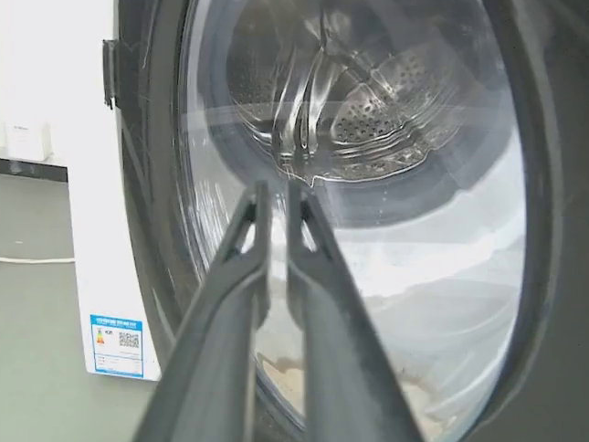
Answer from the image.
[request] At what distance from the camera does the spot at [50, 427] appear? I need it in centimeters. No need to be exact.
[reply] 61 cm
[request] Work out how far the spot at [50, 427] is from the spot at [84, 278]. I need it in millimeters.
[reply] 219 mm
